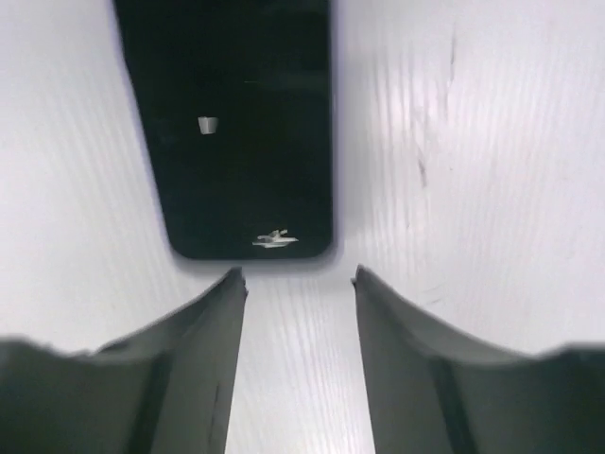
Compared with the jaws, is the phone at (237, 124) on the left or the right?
Confirmed: left.
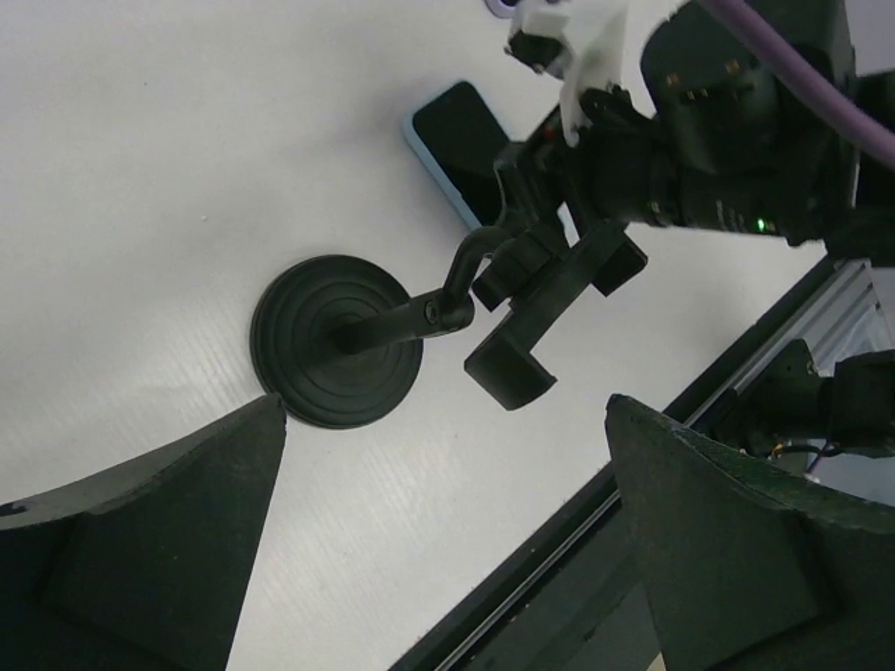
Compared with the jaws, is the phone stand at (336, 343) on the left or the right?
Confirmed: left.
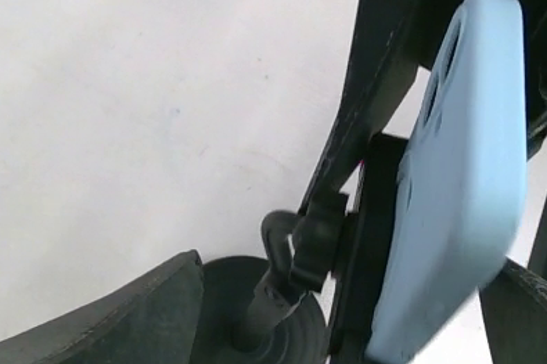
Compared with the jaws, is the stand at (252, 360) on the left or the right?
Confirmed: left.
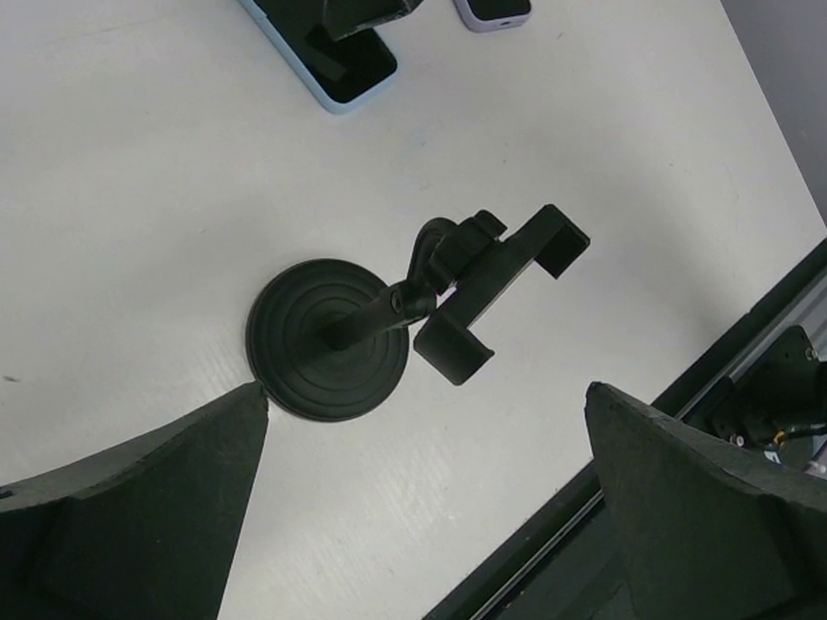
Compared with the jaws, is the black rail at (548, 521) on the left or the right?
Confirmed: right.
